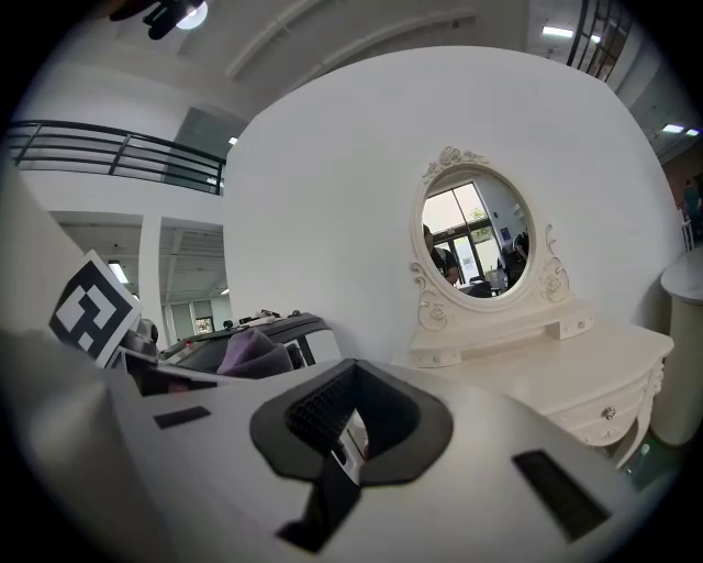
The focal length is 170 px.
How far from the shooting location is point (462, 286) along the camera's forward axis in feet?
2.086

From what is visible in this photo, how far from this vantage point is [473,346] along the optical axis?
0.512 m

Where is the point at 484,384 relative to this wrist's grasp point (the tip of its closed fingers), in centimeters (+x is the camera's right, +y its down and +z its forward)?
(38.0, 24.9, 25.3)

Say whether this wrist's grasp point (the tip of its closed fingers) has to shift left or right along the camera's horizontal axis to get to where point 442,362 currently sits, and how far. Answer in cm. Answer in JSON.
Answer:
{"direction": "right", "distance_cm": 32.5}

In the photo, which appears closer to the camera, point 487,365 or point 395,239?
point 487,365

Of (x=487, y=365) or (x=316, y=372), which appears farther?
(x=487, y=365)

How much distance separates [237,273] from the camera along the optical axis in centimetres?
147.8

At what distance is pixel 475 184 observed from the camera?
587 mm

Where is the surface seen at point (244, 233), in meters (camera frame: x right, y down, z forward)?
(-1.065, -0.441, 1.398)

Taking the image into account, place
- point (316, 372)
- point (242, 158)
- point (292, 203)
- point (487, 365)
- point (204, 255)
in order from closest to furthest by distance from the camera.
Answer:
point (316, 372) → point (487, 365) → point (292, 203) → point (242, 158) → point (204, 255)

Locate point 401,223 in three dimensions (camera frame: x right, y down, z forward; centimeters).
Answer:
(21.2, -25.6, 72.9)

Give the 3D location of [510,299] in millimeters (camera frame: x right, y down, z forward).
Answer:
(604, 79, 508)

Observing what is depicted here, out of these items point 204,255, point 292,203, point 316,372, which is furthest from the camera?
point 204,255

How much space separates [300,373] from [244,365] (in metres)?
0.096

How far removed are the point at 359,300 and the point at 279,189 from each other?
1040mm

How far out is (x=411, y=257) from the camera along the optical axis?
72.2 centimetres

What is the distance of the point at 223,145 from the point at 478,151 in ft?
11.514

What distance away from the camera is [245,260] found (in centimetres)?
139.0

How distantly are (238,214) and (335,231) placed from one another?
50.97 inches

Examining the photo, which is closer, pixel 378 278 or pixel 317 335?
pixel 317 335

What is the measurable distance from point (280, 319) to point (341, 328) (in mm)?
371

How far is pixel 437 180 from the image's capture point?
0.634 m

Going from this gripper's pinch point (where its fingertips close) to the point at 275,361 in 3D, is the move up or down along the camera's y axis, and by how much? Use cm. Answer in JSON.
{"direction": "down", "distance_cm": 3.5}

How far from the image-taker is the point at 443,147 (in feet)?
1.932

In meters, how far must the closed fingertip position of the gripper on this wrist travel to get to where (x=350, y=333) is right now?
0.811

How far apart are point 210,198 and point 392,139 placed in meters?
2.388

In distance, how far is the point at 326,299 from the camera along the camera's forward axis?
94.7 centimetres
